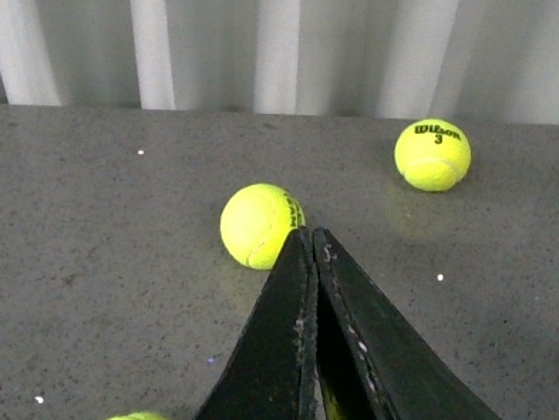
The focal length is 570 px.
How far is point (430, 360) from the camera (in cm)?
6.9
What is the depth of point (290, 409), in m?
0.06
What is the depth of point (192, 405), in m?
0.36
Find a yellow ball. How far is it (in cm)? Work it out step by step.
Position in the image: (433, 154)
Endpoints: (399, 171), (465, 138)
Apparent size = sqrt((465 - 399)^2 + (171 - 138)^2) = 74 px
Real size ≈ 6.7 cm
Distance = focal length * real size / apparent size = 570 * 6.7 / 74 = 51.6 cm
